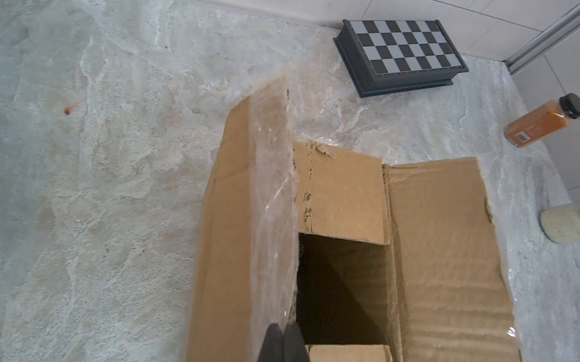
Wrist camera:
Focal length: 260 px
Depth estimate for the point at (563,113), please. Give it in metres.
roughly 0.487 metres

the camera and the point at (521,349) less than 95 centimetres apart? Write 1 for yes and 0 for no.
1

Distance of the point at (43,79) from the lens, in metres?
roughly 0.305 metres

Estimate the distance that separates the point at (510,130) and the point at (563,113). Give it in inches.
roughly 3.2 inches

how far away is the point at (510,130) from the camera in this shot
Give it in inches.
roughly 22.0 inches

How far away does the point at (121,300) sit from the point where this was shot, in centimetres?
roughly 25.3 centimetres

